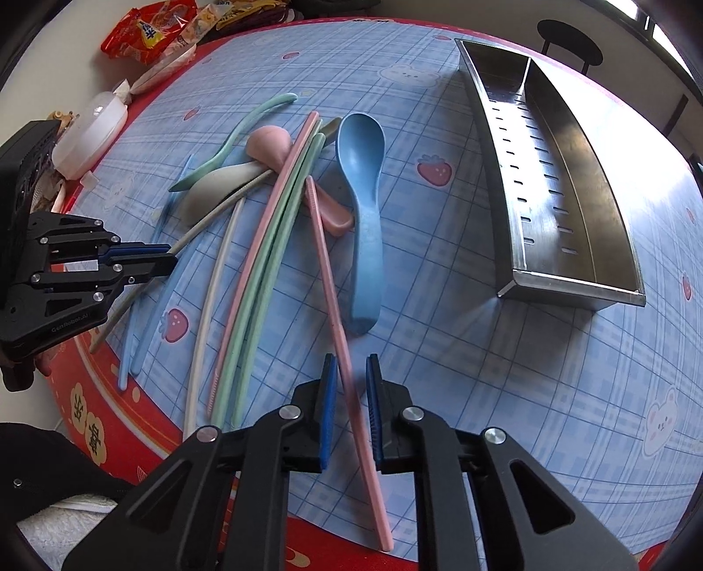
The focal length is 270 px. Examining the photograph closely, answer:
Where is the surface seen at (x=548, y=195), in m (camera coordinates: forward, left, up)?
(0.149, -0.145, 0.071)

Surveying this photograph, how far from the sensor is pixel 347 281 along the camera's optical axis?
0.499ft

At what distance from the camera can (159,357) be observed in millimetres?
155

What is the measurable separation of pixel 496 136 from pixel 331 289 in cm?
13.3

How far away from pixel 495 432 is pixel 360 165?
162 millimetres

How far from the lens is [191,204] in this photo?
0.589 feet

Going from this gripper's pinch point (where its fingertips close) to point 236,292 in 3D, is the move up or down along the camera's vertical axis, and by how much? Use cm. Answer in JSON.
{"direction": "up", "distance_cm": 3.6}

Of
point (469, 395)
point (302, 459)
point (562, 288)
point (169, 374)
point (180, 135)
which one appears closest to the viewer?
point (302, 459)

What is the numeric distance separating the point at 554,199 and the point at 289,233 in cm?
18.9

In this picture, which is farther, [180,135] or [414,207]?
[180,135]

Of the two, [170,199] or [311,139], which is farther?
[170,199]

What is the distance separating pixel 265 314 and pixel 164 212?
156 millimetres

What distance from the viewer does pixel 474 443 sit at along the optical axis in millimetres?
67

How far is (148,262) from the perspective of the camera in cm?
14.8

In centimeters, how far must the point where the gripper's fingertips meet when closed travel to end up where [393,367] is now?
2.2

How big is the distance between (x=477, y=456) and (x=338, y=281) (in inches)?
4.49

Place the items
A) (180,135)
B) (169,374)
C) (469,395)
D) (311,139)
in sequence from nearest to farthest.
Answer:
(469,395), (169,374), (311,139), (180,135)

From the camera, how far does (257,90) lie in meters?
0.24

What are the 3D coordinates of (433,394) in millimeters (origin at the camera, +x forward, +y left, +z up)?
(126, -42, -52)

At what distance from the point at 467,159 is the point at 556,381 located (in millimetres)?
161

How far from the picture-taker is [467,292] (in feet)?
0.46

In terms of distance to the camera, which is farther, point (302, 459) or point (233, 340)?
point (233, 340)

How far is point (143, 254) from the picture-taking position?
0.478 ft

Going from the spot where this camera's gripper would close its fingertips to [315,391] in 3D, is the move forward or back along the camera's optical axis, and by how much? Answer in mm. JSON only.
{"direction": "back", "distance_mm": 34}

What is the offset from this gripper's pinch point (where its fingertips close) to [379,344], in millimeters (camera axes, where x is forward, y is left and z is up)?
(9, -14, 9)

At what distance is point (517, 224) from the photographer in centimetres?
10.4

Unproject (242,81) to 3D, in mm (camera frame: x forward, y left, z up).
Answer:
(262, 147, 286)
